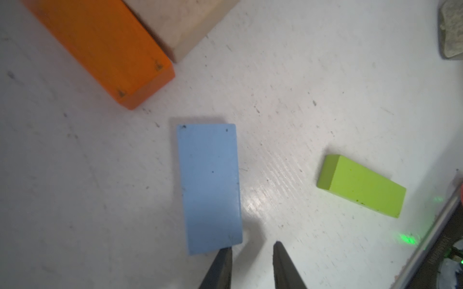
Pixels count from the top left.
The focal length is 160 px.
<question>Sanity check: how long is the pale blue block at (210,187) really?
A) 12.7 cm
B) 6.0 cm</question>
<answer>B</answer>
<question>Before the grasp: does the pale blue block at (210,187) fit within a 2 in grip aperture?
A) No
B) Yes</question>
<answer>B</answer>
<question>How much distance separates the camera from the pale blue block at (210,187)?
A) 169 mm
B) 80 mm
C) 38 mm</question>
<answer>B</answer>
